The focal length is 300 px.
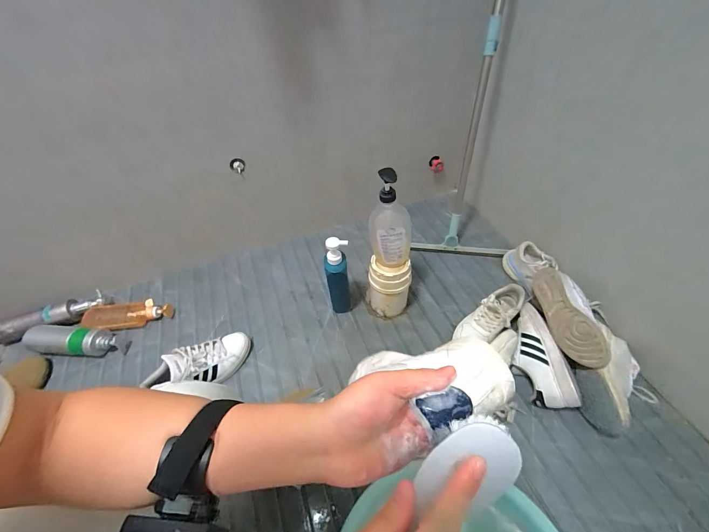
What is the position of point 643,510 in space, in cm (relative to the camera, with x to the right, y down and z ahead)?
(55.7, 47.0, 58.4)

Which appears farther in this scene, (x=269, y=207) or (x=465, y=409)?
(x=269, y=207)

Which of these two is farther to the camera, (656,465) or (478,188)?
(478,188)

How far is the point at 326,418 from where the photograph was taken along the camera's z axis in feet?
0.74

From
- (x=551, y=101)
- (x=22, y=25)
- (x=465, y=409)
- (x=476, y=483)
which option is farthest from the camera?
(x=551, y=101)

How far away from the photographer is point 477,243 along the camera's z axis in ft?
3.35

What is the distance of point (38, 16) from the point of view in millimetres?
575

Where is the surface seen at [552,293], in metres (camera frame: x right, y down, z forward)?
(0.493, 0.069, 0.757)

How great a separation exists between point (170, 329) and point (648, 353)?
123.3 cm

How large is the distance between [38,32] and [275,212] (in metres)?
0.68

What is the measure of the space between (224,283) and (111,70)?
0.60 metres

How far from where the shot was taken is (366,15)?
0.81 meters

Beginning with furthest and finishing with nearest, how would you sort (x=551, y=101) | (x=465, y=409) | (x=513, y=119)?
(x=513, y=119), (x=551, y=101), (x=465, y=409)

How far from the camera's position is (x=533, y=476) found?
625 mm

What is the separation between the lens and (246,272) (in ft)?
3.38

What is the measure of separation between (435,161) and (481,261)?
382mm

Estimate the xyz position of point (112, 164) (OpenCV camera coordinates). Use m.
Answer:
(-0.680, -0.286, 0.853)

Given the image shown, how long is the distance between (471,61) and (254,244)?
0.85 m

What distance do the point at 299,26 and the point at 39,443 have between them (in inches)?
30.91

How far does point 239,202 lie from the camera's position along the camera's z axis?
3.630ft

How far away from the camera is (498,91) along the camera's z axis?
2.653 ft

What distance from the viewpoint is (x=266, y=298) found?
0.95 meters

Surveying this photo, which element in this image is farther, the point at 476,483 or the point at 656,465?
the point at 656,465
